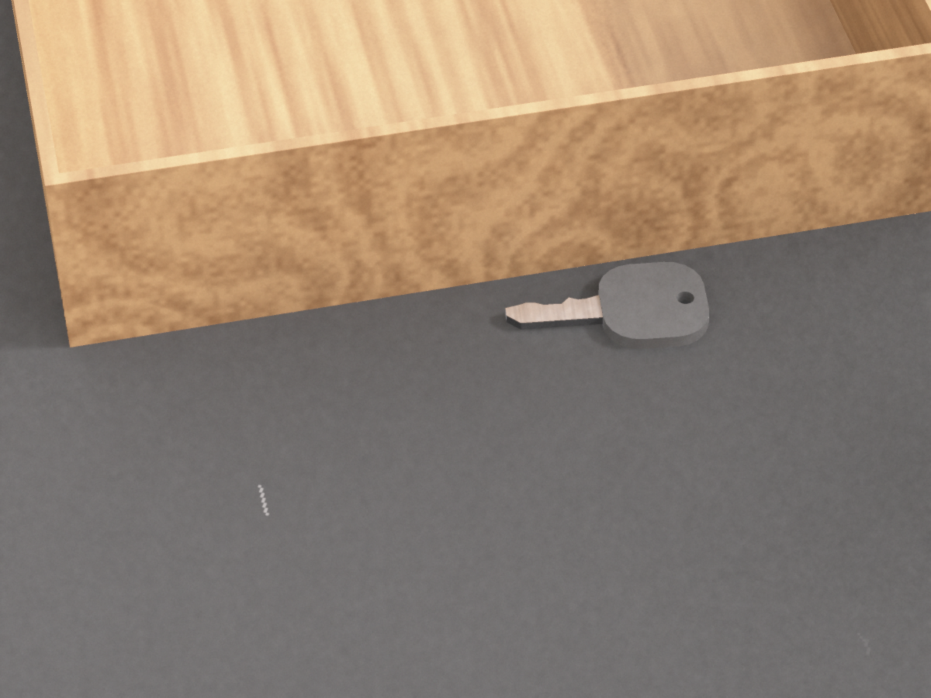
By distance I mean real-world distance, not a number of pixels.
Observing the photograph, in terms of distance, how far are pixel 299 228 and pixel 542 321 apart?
0.193 ft

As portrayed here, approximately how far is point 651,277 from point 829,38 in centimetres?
9.7

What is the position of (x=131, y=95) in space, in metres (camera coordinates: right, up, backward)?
(-0.081, 0.062, -0.691)

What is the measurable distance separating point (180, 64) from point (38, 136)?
0.094m

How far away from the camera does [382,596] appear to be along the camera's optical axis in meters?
0.584

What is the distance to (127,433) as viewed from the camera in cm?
61.7

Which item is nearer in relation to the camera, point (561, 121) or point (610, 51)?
point (561, 121)

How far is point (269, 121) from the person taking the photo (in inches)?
26.90

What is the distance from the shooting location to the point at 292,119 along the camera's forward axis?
2.244 ft

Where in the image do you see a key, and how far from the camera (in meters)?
(631, 307), 0.638 meters

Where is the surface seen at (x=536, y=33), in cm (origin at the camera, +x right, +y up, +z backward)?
(1.8, 7.9, -70.6)

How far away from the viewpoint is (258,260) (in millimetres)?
629

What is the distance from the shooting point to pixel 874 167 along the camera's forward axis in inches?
25.58

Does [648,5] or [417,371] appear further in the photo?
[648,5]

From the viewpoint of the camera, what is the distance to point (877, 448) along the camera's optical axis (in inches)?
24.09

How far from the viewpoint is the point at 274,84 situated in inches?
27.27

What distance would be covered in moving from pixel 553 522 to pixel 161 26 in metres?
0.187
